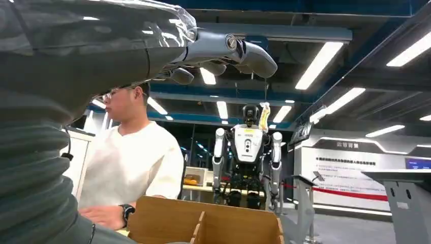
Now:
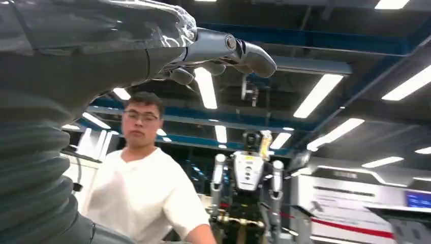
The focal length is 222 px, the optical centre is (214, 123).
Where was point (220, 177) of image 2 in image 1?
[221, 150]
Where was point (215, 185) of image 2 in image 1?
[215, 159]
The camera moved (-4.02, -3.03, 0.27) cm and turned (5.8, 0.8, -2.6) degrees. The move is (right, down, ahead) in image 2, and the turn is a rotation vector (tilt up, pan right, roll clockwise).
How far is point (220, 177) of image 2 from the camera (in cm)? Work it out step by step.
Same point in image 1: (221, 150)
Lens distortion: small
Without the rotation = (221, 150) rotated by (-5.8, -0.8, 2.6) degrees = (216, 173)
Parallax in x = 216 - 220 = -4 px, too small to triangulate
Depth ~ 192.6 cm
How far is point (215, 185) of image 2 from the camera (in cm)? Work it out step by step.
Same point in image 1: (215, 159)
Lens distortion: small
Without the rotation = (215, 159) rotated by (-5.8, -0.8, 2.6) degrees = (210, 182)
Parallax in x = 210 - 215 = -5 px, too small to triangulate
Depth ~ 189.6 cm
